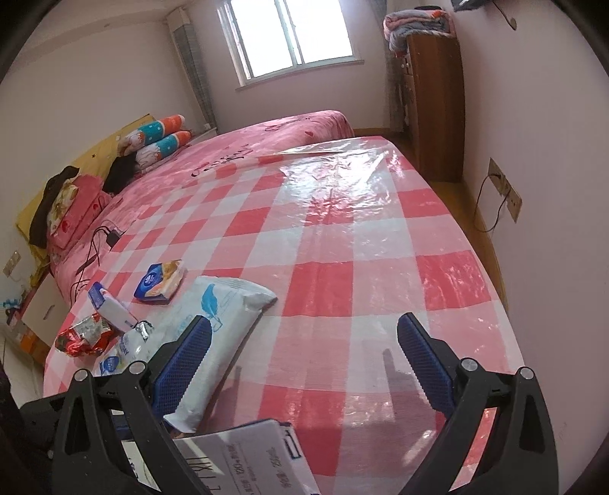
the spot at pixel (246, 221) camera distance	30.7 cm
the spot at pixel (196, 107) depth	241.9 cm
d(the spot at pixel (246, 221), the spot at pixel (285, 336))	18.6 cm
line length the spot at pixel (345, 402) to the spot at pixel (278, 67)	298.4 cm
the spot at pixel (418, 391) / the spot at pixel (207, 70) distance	338.5 cm
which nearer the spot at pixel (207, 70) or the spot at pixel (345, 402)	The spot at pixel (345, 402)
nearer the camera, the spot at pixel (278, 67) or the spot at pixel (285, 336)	The spot at pixel (285, 336)
